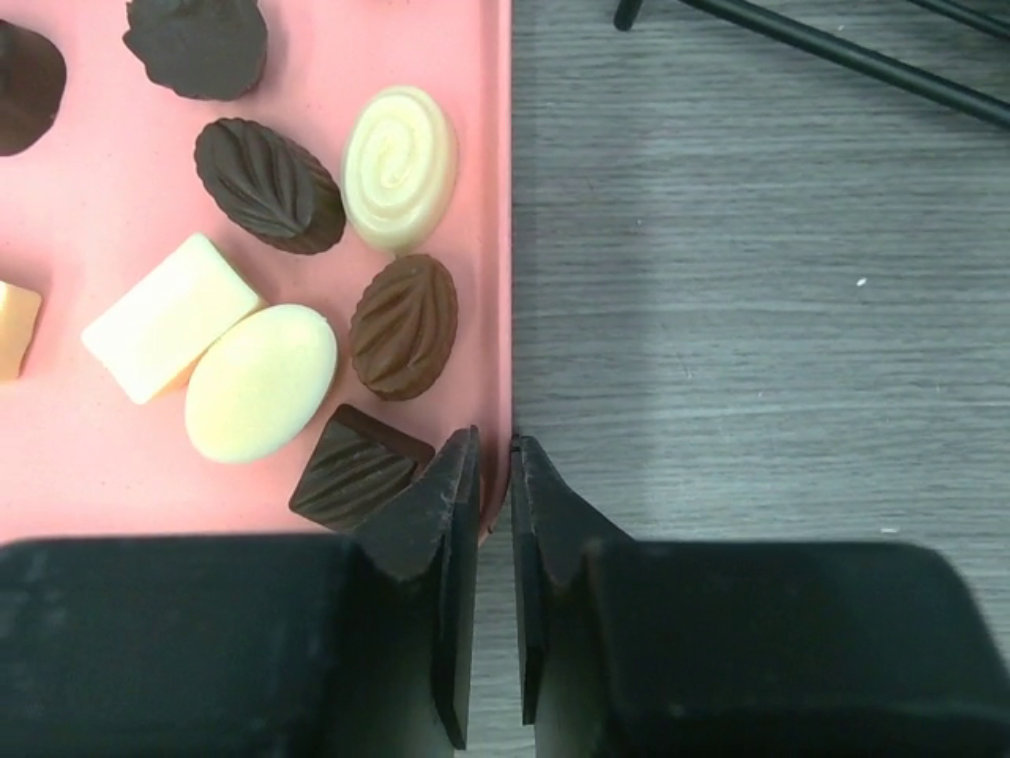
From the image, the width of the chocolate @ x=261, y=177 is estimated at 23mm.
